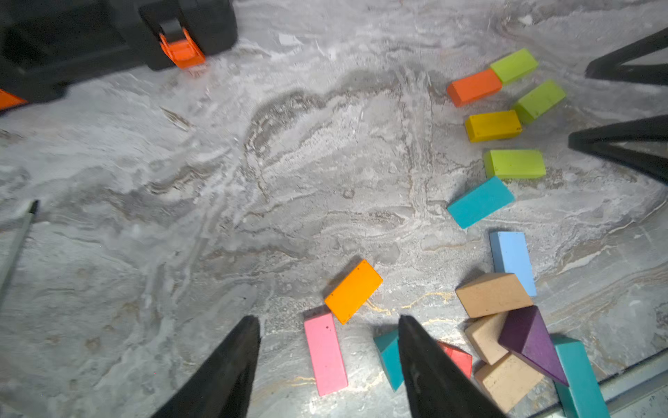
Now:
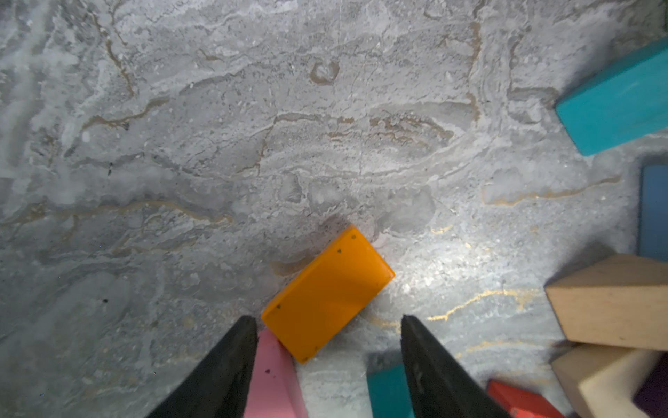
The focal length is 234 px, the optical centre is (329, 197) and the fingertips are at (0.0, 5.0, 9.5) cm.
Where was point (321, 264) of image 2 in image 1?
[351, 275]
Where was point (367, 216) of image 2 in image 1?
[369, 255]
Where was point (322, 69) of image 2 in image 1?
[347, 192]
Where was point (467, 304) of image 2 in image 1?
[420, 299]
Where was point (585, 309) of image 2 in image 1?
[471, 298]
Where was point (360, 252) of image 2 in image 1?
[368, 270]
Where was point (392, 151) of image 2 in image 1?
[379, 227]
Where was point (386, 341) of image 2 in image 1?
[382, 319]
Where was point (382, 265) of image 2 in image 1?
[378, 277]
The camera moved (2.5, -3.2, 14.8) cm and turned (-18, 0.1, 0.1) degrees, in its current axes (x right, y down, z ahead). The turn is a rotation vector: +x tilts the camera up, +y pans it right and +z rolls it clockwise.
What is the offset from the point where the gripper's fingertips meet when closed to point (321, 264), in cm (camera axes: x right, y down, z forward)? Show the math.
In image 1: (351, 275)
Lens distortion: small, but non-square pixels can throw off triangulation
Depth by eye ≈ 10.4 cm
Right of the camera ≈ -0.3 cm
Down from the camera ≈ 2.8 cm
From the fingertips = (right, down, depth) - fingertips = (-0.3, 2.8, 10.4) - (0.0, 5.0, 9.5) = (-0.3, -2.2, 0.9) cm
Between the fingers? no
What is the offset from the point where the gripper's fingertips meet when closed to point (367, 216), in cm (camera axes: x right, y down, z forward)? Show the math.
In image 1: (369, 255)
Lens distortion: small, but non-square pixels can throw off triangulation
Depth by eye ≈ 11.9 cm
Right of the camera = (x - centre x) × depth / focal length = (367 - 329) × 11.9 / 234 = 1.9 cm
Down from the camera = (y - centre y) × depth / focal length = (216 - 197) × 11.9 / 234 = 1.0 cm
From the fingertips = (right, down, depth) - fingertips = (1.9, 1.0, 11.9) - (0.0, 5.0, 9.5) = (1.9, -4.0, 2.4) cm
Between the fingers? no
